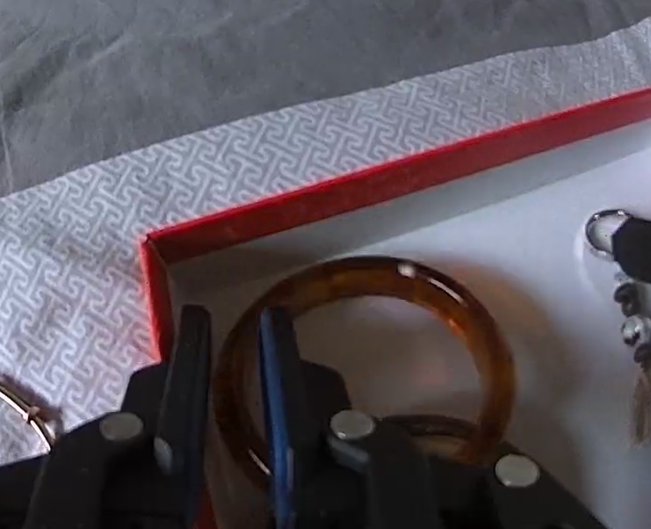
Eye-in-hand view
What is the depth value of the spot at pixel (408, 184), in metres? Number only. 0.143
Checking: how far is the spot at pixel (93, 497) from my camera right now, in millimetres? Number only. 63
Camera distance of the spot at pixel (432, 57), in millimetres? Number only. 201
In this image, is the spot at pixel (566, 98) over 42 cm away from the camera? no
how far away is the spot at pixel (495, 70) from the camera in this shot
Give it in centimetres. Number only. 20.0
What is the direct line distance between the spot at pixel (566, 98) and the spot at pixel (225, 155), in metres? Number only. 0.140
